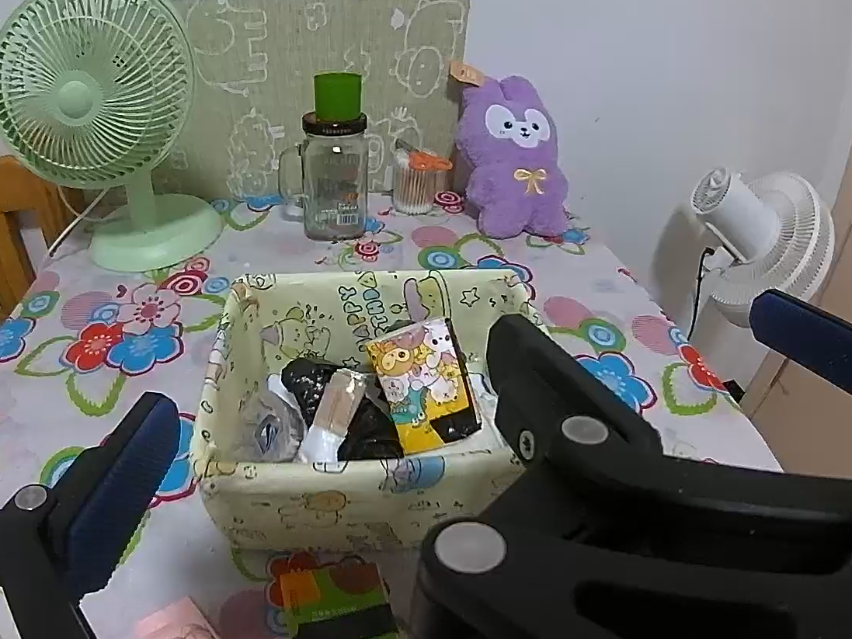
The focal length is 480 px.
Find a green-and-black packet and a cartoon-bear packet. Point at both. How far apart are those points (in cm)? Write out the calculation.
Green-and-black packet: pixel (342, 629), depth: about 18.6 cm
Cartoon-bear packet: pixel (423, 380), depth: about 27.3 cm
Difference across the image: about 12.2 cm
Depth difference = 27.3 - 18.6 = 8.7 cm
Distance = sqrt(difference across the image^2 + depth difference^2) = sqrt(12.2^2 + 8.7^2) = 15.0 cm
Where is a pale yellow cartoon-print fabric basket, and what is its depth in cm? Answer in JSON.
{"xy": [333, 505], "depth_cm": 20.2}
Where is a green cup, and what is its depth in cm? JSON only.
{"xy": [337, 95], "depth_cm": 48.8}
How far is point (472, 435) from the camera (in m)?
0.276
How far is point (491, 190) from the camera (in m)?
0.567
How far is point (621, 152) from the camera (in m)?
0.708
